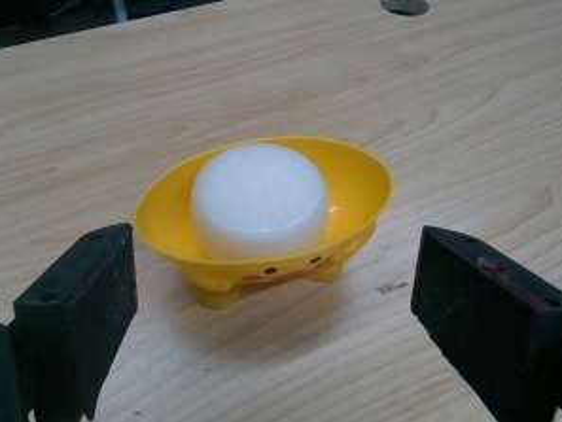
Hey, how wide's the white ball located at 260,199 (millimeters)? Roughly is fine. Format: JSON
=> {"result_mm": 62}
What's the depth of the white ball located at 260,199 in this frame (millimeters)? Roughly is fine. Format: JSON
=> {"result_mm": 186}
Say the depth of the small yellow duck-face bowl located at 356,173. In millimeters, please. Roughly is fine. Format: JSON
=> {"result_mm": 221}
